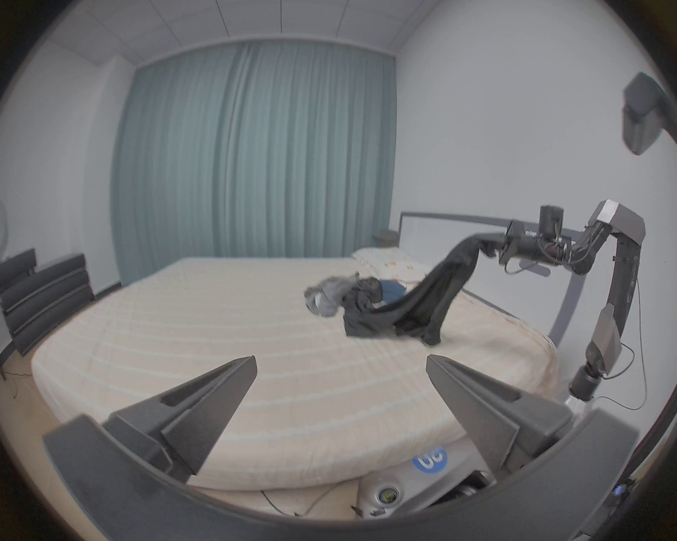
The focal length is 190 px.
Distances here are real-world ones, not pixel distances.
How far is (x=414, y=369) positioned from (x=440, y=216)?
3.483 ft

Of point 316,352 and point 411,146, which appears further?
point 411,146

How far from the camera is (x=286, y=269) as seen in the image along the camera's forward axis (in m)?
1.248

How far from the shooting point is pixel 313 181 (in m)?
1.659

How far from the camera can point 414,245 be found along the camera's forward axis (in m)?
1.443

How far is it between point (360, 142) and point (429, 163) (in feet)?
2.592

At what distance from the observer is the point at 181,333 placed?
47.6cm

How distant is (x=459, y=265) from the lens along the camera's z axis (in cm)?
41.9

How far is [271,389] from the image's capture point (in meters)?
0.361

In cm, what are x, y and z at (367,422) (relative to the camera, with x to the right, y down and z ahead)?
(5.7, 30.3, 30.2)

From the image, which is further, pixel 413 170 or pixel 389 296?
pixel 413 170

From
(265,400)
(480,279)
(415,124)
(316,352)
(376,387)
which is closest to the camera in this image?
(265,400)

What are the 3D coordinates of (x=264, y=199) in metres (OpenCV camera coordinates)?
(-0.697, -0.671, 1.603)

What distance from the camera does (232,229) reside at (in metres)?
1.611

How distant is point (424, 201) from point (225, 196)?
5.784ft

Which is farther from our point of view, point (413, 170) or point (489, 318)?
point (413, 170)

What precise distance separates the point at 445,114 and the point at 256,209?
1758 mm

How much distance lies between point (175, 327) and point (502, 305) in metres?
1.359

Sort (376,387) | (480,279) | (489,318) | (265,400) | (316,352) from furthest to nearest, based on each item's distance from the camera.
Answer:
(480,279) > (489,318) > (316,352) > (376,387) > (265,400)

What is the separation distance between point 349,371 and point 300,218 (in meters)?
1.539

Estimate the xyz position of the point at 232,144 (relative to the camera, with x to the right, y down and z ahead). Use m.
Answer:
(-0.996, -1.181, 1.377)

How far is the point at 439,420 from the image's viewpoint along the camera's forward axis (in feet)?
0.978

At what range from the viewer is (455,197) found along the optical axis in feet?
3.314
